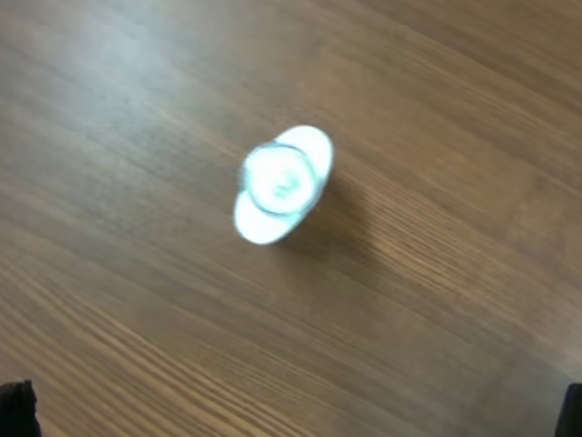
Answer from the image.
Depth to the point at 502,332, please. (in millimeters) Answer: 349 mm
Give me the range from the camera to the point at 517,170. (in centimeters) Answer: 34.9 cm
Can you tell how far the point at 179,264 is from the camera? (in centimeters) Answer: 34.9 cm
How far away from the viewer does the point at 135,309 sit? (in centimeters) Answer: 34.9 cm
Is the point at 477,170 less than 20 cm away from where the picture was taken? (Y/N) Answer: N
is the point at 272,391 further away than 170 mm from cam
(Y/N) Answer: Y
